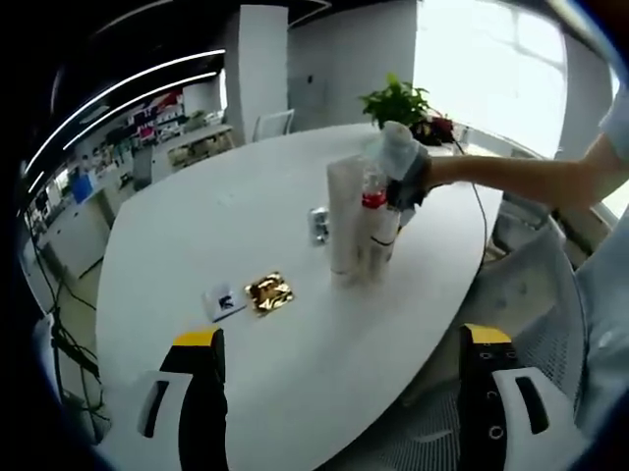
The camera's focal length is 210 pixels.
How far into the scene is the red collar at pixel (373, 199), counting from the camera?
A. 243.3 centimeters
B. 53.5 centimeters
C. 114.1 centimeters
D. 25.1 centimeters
D.
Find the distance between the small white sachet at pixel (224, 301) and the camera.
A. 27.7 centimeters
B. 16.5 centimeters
A.
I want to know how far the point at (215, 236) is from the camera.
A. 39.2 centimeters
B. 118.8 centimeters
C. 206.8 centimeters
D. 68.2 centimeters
A.
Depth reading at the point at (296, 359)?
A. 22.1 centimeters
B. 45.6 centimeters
A.
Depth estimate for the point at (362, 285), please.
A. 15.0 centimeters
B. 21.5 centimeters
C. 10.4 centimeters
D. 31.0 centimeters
D.
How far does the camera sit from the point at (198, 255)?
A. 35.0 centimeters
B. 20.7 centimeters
A.
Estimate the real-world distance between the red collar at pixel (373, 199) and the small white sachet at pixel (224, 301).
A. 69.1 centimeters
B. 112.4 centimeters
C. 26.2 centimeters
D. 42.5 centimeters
C.
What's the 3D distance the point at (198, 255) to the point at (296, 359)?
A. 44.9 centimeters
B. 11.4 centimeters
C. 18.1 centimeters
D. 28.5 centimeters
D.
